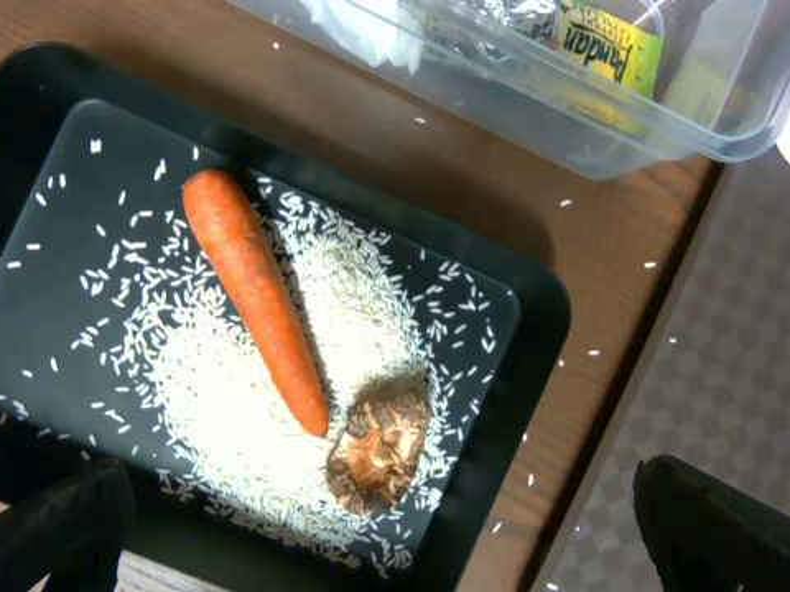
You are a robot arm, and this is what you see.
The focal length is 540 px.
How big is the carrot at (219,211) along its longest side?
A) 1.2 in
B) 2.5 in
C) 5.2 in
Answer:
C
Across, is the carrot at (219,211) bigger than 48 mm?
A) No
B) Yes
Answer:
A
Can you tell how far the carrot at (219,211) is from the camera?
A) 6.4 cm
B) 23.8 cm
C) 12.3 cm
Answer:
B
